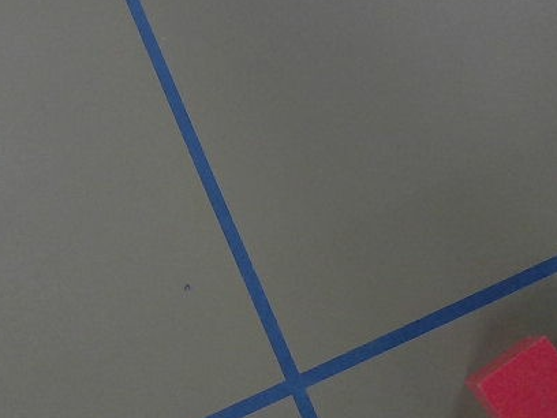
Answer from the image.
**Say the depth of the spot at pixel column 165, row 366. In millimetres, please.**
Looks like 448 millimetres.

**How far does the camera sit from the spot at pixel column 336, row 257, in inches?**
Estimated at 17.7 inches.

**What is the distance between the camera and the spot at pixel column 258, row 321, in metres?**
The depth is 0.446 metres.

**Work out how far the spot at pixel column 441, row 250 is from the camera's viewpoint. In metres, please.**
About 0.441 metres.

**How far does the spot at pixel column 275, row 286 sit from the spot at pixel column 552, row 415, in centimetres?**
Best guess: 19.2 centimetres.

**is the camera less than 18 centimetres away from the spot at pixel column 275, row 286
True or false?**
False.

